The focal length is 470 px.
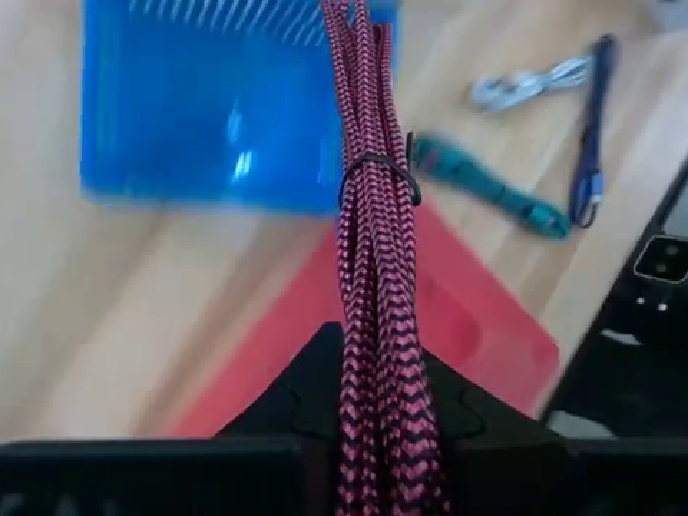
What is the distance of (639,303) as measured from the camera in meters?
0.435

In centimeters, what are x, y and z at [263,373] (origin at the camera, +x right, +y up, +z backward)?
(-5.6, -7.8, -31.2)

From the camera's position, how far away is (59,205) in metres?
0.247

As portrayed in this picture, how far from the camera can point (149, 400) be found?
11.20 inches

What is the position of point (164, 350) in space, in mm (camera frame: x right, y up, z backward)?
(-113, -58, -284)

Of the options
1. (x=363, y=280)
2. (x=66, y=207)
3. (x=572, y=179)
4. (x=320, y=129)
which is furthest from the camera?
(x=572, y=179)

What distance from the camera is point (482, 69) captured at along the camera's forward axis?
1.151ft

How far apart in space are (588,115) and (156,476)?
449mm

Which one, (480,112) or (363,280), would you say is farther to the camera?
(480,112)

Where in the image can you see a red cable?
(366, 245)

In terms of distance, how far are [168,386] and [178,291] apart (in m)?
0.062

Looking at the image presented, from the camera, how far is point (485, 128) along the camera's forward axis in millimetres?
360

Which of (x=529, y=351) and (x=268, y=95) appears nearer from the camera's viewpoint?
(x=268, y=95)

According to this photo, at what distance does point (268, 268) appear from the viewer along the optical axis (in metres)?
0.304

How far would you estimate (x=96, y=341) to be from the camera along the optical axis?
10.46 inches

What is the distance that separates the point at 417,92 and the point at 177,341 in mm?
235

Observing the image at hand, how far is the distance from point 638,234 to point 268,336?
36.7 cm

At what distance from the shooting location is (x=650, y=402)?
455 millimetres
